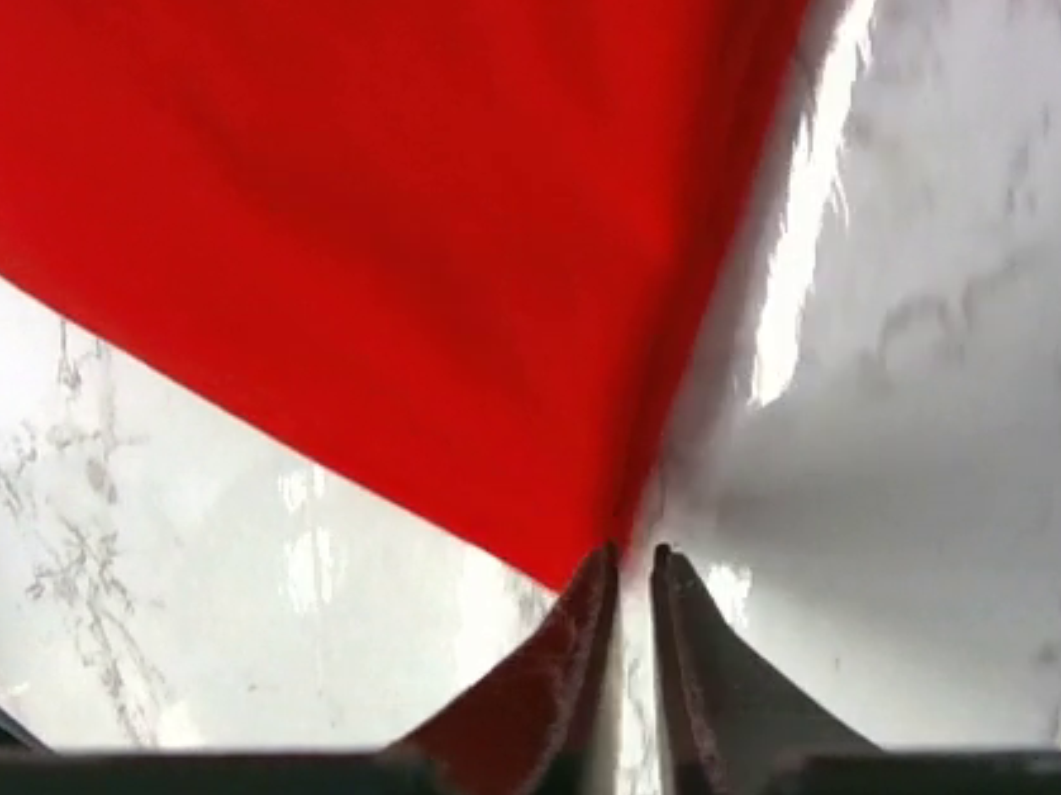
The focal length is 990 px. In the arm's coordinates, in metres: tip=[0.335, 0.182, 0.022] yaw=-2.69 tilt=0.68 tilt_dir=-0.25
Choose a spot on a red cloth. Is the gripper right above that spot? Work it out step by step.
Red cloth: pixel (368, 125)
Going straight down, the gripper lands at: (645, 567)
Error right in the picture ≈ -0.054 m
Error up in the picture ≈ 0.061 m
Picture right, in the arm's axes = (cos(yaw), sin(yaw)) = (cos(-2.69), sin(-2.69)) = (-0.900, -0.436)
Picture up, in the arm's axes = (-sin(yaw), cos(yaw)) = (0.436, -0.900)
Move = error right × picture right + error up × picture up = -0.054 × (-0.900, -0.436) + 0.061 × (0.436, -0.900) = (0.075, -0.031) m
Goal = tip + move = (0.335, 0.182) + (0.075, -0.031) = (0.410, 0.151) m
Distance to move = √(0.075² + (-0.031)²) = 0.081 m
Lined up (within 0.02 m)? 0.081 ≥ 0.02, so no
